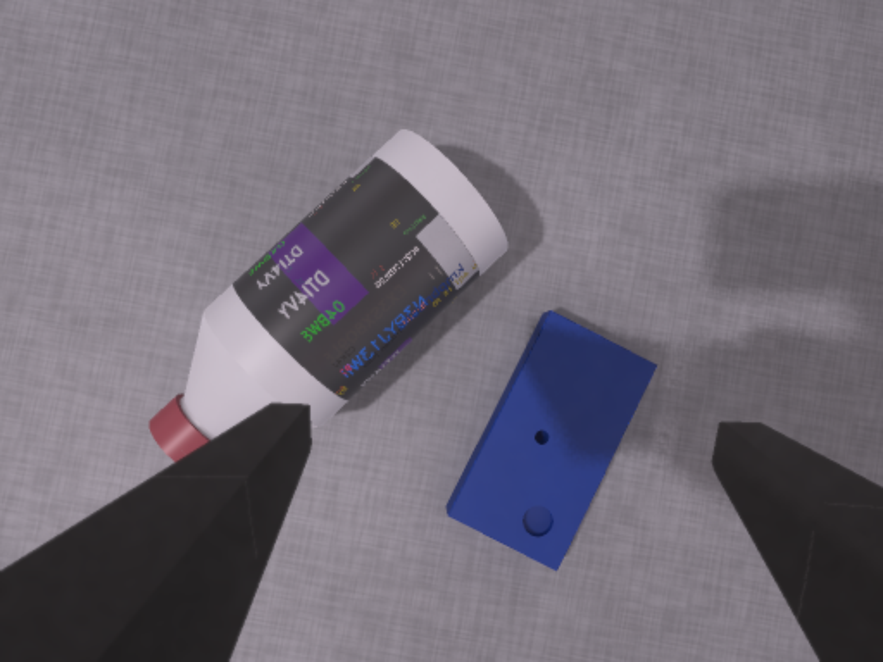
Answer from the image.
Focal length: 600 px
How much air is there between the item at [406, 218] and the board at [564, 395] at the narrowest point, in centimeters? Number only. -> 3
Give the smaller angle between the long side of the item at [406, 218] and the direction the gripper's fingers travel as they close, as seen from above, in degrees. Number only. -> 46
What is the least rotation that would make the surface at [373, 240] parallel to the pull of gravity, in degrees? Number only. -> 87
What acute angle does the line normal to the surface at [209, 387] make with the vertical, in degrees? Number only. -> 35
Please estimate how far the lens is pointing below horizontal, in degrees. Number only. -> 86
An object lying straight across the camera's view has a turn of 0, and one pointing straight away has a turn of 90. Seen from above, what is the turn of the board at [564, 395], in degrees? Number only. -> 63
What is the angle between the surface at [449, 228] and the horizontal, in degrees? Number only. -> 24
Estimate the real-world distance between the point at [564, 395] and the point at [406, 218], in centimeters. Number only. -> 10
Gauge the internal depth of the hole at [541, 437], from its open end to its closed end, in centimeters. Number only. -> 1
